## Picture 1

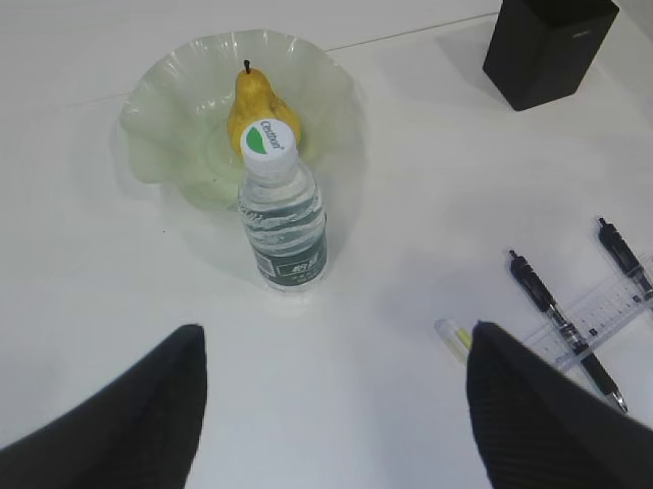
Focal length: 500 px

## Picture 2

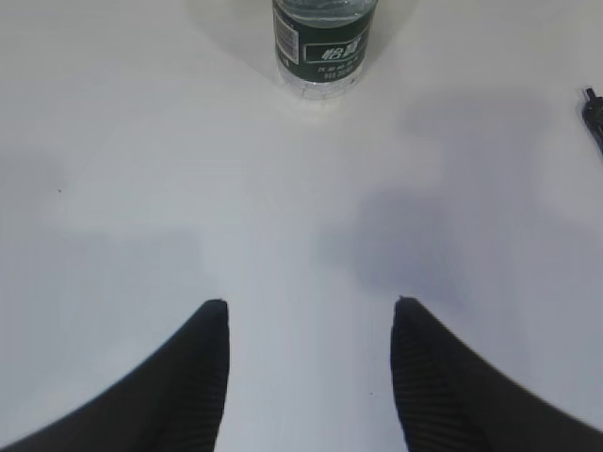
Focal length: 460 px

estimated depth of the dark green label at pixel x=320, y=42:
26.1 cm.
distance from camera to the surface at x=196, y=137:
31.9 cm.
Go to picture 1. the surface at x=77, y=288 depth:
43.8 cm.
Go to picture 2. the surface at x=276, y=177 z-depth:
31.1 cm.
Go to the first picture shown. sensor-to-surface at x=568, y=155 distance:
49.5 cm.
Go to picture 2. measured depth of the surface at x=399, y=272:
29.3 cm.
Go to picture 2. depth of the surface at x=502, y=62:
33.7 cm.
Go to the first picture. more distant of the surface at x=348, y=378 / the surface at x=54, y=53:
The surface at x=54, y=53.
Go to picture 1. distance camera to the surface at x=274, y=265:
37.0 cm.
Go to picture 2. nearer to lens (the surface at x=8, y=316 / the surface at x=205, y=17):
The surface at x=8, y=316.
